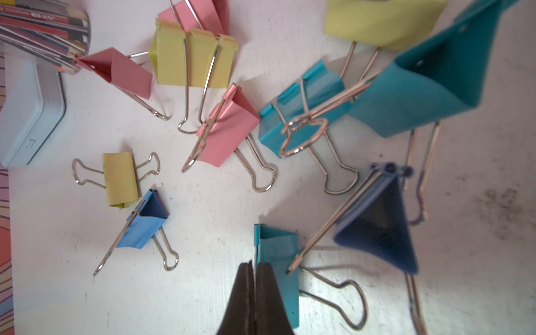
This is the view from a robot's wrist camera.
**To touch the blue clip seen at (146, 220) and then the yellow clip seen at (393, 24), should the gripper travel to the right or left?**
Right.

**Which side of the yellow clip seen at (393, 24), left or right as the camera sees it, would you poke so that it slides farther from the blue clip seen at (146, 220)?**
Left.

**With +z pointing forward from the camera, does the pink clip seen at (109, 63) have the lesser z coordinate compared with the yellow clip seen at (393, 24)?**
No.

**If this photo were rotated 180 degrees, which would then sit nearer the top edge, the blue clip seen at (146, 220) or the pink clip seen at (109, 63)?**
The blue clip.

